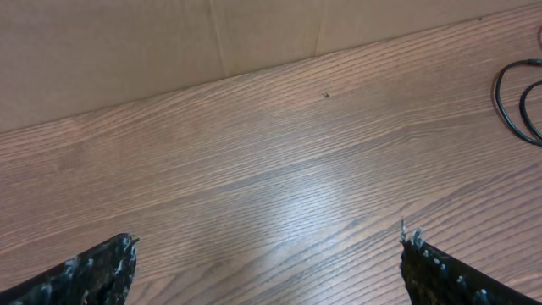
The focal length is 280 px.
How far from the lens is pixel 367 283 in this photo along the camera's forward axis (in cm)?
32.6

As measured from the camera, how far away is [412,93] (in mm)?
417

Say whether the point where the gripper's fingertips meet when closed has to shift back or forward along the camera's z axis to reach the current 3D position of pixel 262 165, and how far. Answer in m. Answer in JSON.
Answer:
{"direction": "forward", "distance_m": 0.281}

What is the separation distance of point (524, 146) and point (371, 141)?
0.219 meters

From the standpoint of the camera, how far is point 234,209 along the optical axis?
355 millimetres

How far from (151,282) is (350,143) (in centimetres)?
31.1

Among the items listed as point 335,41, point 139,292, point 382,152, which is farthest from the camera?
point 335,41

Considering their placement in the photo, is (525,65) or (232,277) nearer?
(232,277)

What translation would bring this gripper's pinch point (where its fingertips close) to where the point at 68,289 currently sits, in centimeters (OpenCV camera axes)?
(-4.8, -0.1, -3.0)

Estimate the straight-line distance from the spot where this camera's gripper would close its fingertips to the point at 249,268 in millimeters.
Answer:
260

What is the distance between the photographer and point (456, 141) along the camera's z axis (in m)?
0.390

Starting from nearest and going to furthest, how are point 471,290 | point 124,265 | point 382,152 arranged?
point 471,290
point 124,265
point 382,152

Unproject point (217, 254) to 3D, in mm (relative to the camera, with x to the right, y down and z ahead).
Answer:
(-67, 125, 337)

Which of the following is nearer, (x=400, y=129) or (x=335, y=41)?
(x=400, y=129)

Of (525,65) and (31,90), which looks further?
(525,65)

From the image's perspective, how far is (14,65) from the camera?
12.05 inches

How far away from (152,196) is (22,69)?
0.206 m

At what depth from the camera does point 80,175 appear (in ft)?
1.213

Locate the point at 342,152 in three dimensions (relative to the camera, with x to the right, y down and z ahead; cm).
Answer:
(9.8, 0.0, 38.3)

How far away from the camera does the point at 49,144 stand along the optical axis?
0.386 m

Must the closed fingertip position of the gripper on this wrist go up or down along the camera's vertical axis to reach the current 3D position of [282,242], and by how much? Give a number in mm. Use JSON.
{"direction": "down", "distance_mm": 78}

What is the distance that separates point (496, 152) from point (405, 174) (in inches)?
5.52

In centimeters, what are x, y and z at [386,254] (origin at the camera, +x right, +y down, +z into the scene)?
(14.1, 12.5, 33.7)

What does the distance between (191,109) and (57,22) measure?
0.177 m

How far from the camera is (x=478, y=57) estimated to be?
17.36 inches

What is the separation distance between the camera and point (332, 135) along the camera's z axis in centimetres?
39.3

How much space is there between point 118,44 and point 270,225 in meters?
0.284
